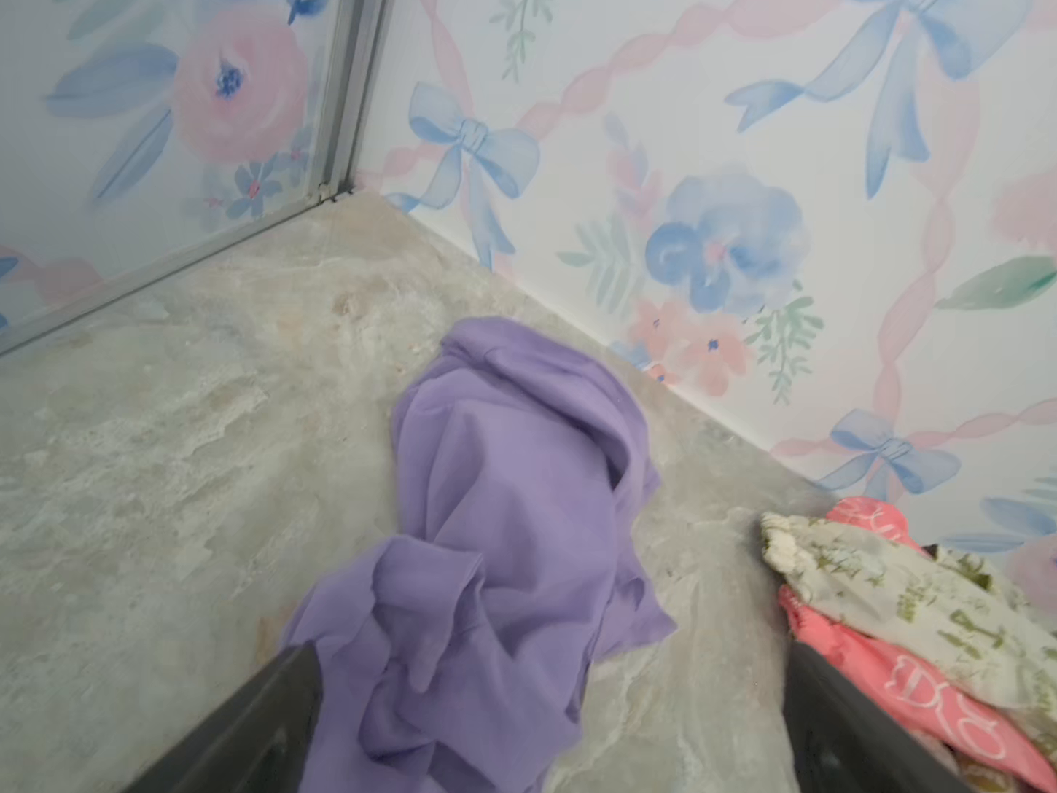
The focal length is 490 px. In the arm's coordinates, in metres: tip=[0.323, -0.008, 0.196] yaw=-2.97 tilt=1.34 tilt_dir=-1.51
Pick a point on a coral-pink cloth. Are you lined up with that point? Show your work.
Coral-pink cloth: pixel (891, 677)
Spot straight below the gripper: below the image
Error right in the image ≈ 0.327 m
Error up in the image ≈ 0.090 m
Image right, in the arm's axes = (cos(yaw), sin(yaw)) = (cos(-2.97), sin(-2.97)) = (-0.985, -0.171)
Image up, in the arm's axes = (-sin(yaw), cos(yaw)) = (0.171, -0.985)
Move = error right × image right + error up × image up = 0.327 × (-0.985, -0.171) + 0.090 × (0.171, -0.985) = (-0.307, -0.145) m
New position = tip + move = (0.323, -0.008) + (-0.307, -0.145) = (0.016, -0.153) m
Distance to move = √((-0.307)² + (-0.145)²) = 0.340 m
Lined up (within 0.02 m)? 0.340 ≥ 0.02, so no
